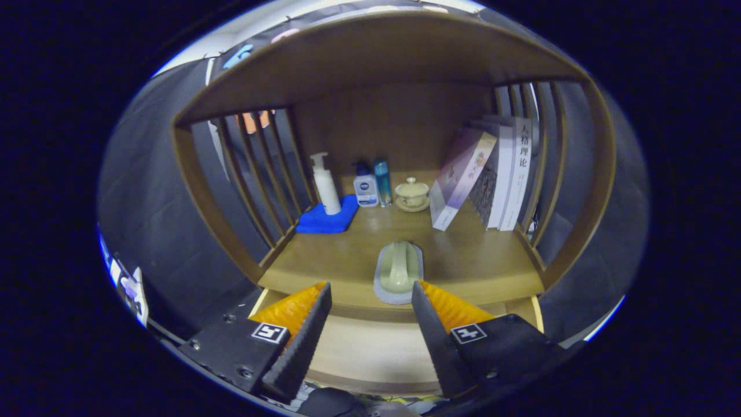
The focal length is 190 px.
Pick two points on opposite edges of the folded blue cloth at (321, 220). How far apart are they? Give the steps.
Actual span ~ 17.1 cm
Edges: (295, 229), (357, 210)
Apparent span = sqrt((357 - 295)**2 + (229 - 210)**2) = 65 px
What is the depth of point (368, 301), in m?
0.251
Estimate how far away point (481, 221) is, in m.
0.379
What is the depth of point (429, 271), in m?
0.288
